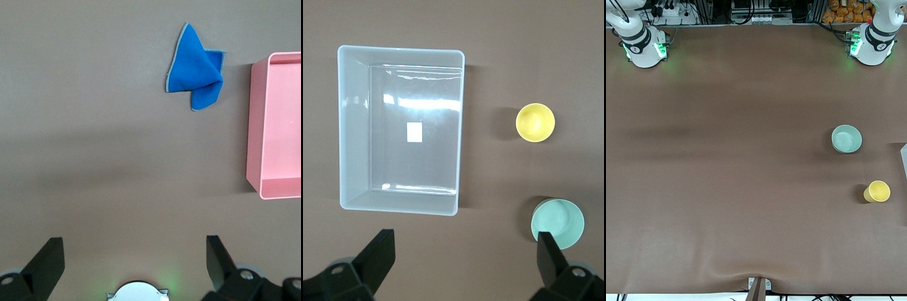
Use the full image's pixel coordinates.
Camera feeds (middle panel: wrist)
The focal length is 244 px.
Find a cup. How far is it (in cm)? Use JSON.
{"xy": [535, 122], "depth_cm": 55.1}
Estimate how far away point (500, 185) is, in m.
0.580
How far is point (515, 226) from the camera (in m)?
0.591
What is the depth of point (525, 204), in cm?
58.4
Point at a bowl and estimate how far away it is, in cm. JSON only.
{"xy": [558, 223], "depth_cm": 58.7}
